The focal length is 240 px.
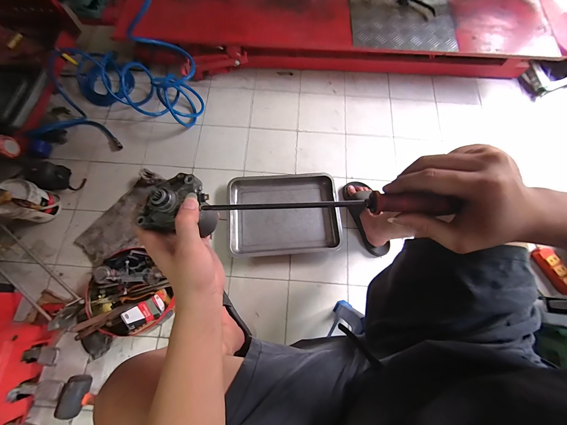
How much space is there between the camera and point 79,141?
0.986 m

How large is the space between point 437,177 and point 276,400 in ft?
1.110

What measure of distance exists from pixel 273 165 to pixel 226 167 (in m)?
0.181

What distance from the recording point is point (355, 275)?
2.699 feet

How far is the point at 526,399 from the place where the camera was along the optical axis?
219mm

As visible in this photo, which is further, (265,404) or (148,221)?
(265,404)

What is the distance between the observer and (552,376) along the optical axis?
0.790ft

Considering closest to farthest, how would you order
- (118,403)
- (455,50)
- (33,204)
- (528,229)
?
1. (528,229)
2. (118,403)
3. (33,204)
4. (455,50)

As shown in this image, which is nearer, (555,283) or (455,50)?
(555,283)

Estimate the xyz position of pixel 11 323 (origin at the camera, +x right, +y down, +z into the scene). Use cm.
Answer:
(-78.4, 32.1, 70.2)

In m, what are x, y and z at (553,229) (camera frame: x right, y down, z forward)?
(0.247, 0.015, 0.223)

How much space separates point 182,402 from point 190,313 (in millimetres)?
83

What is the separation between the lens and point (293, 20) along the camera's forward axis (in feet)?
3.057

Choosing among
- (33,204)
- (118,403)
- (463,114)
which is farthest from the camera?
(463,114)

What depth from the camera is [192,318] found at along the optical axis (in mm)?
251

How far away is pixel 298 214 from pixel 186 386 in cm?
69.0

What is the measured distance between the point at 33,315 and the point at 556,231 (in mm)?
1207

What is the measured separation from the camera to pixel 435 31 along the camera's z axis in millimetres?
931

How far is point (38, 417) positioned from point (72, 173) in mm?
754

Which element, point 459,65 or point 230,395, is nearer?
point 230,395

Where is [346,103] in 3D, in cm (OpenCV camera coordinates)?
(26.4, -46.1, 102.8)

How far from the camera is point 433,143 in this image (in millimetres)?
980

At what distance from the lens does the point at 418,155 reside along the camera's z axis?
0.964 meters
